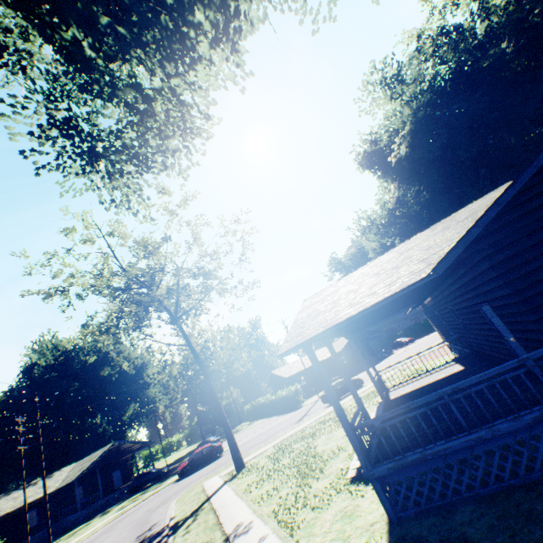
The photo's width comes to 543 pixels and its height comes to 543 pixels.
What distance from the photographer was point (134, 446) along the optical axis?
39.1m

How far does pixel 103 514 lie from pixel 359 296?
39008mm

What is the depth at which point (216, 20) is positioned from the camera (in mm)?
9680

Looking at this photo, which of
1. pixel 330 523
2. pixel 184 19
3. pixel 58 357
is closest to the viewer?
pixel 330 523

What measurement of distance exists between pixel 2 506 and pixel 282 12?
55.1 m

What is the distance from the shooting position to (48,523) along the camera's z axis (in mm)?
20219

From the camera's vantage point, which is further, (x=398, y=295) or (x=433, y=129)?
(x=433, y=129)

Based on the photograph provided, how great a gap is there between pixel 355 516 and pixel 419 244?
27.8ft

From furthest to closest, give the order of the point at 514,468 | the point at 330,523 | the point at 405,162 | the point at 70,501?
the point at 70,501 > the point at 405,162 > the point at 330,523 > the point at 514,468

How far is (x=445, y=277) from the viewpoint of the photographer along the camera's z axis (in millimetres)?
9641

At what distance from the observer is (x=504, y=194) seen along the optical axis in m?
6.01

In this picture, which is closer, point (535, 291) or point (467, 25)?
point (535, 291)

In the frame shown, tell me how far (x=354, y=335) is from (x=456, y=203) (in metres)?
12.3

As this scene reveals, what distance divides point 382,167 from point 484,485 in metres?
23.8

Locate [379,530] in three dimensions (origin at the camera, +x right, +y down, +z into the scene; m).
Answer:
(2.49, 5.96, 6.24)

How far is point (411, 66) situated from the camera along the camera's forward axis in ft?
67.6

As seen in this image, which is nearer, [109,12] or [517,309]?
[517,309]

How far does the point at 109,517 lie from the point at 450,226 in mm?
35350

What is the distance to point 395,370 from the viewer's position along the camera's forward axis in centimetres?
2784

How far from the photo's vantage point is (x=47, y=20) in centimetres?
985

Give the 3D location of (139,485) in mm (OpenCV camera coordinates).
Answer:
(-16218, 26335, 33375)

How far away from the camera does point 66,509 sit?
3388cm

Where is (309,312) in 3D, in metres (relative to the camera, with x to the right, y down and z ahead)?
(1.41, 1.54, 10.16)
